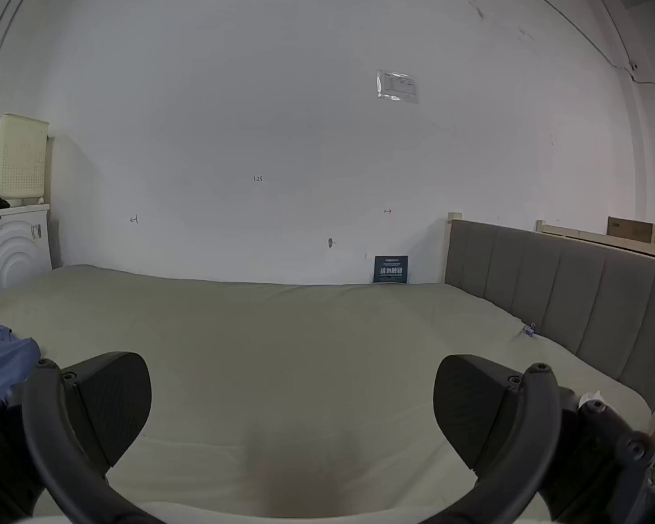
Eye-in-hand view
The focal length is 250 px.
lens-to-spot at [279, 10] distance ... 85cm.
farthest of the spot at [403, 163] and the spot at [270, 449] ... The spot at [403, 163].
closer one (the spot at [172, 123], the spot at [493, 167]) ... The spot at [172, 123].
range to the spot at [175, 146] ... 95cm.
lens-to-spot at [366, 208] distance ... 115cm.
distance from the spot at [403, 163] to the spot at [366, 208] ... 29cm.
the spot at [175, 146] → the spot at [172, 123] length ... 12cm.
